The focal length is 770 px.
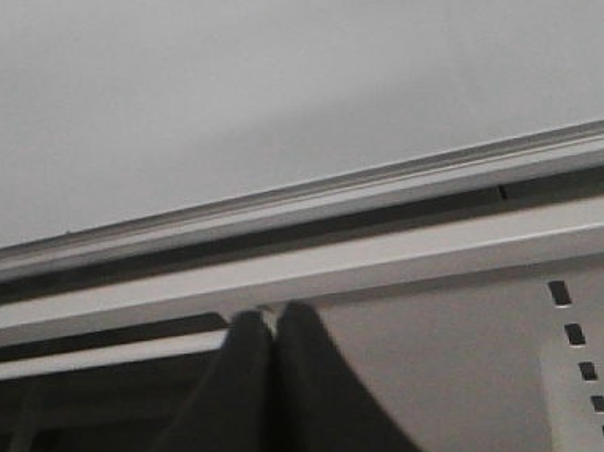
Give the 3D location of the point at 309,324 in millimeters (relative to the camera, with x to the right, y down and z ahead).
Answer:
(1, 13, 106)

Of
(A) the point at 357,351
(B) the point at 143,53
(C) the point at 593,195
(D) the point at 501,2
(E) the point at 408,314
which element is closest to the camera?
(D) the point at 501,2

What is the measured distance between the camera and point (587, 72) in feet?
0.794

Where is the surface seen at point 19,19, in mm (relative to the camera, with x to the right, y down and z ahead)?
(-88, -64, 235)

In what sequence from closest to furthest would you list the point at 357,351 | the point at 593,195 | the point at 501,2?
the point at 501,2, the point at 593,195, the point at 357,351

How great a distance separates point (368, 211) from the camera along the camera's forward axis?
1.013 ft

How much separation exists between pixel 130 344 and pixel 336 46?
9.85 inches

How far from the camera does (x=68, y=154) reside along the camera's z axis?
28.5 cm

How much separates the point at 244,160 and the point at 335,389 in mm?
201

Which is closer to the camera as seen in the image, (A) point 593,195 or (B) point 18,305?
(A) point 593,195

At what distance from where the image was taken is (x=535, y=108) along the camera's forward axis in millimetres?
256

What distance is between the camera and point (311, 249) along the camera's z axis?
341mm

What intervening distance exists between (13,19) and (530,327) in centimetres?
27.2

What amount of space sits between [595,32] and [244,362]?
0.179 meters

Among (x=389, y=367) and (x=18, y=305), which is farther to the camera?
(x=389, y=367)

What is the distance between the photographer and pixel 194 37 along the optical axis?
0.778ft

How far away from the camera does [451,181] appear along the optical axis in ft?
0.913

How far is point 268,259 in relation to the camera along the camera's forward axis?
350 millimetres

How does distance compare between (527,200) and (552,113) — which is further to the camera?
(527,200)

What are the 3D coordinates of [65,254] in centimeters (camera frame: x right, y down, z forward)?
(-10.3, 1.2, 33.7)

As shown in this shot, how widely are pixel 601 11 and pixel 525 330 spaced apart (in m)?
0.199

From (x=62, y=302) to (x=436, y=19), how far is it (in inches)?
9.63

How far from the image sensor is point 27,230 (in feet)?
1.077
